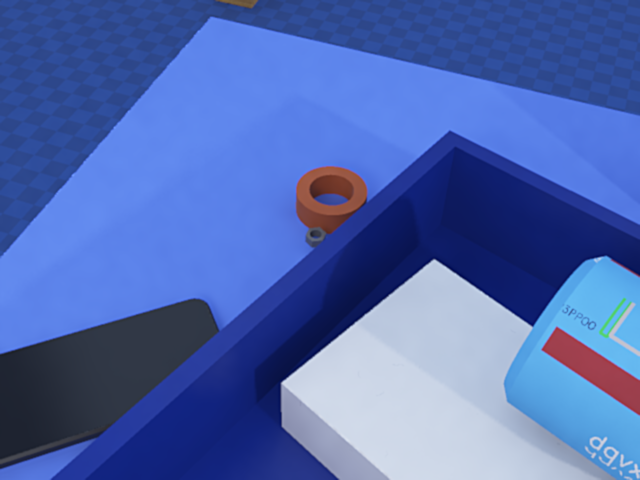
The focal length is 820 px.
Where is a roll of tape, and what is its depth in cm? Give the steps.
Location: (329, 185)
Opposite edges: (299, 219), (353, 172)
Span in pixels = √((353 − 299)² + (219 − 172)²) = 72 px
Physical span ≈ 5.3 cm
Depth = focal length × physical span / span in pixels = 820 × 5.3 / 72 = 60.4 cm
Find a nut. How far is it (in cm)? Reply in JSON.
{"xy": [315, 233], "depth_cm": 57.5}
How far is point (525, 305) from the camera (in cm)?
53.5
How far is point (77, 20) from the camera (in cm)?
216.2
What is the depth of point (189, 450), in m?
0.438
